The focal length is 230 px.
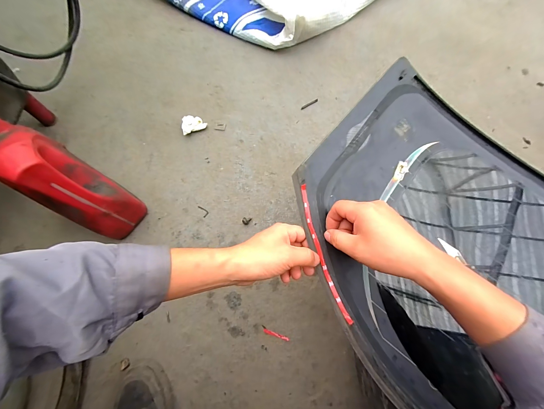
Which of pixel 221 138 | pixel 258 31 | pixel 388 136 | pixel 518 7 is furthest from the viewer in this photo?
pixel 518 7

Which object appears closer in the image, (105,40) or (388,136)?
(388,136)

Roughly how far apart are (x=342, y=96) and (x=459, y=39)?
50.3cm

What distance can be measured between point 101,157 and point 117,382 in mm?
545

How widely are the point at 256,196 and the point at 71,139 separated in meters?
0.546

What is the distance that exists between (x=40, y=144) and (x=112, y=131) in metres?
0.321

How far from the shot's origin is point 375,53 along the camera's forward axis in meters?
0.781

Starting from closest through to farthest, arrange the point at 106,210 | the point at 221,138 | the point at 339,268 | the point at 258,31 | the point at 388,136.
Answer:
the point at 339,268 → the point at 388,136 → the point at 106,210 → the point at 221,138 → the point at 258,31

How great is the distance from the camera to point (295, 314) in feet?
1.723

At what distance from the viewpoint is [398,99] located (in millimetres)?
379

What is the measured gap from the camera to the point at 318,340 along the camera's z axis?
1.670ft

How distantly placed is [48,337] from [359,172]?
38.2cm

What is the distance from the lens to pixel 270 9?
698 mm

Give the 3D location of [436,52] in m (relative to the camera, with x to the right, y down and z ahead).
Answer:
(0.559, -0.517, 0.779)

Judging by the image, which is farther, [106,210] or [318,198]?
[106,210]

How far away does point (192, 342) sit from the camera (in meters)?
0.502

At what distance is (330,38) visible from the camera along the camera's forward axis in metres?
0.810

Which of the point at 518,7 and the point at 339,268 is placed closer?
the point at 339,268

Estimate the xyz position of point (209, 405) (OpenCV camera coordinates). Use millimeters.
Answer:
(-126, 408, 466)

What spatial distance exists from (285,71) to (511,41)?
81.2 cm

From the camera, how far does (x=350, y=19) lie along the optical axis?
83.3 cm

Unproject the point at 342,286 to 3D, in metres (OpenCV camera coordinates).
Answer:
(0.093, 0.109, 0.304)

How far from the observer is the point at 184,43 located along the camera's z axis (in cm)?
77.7
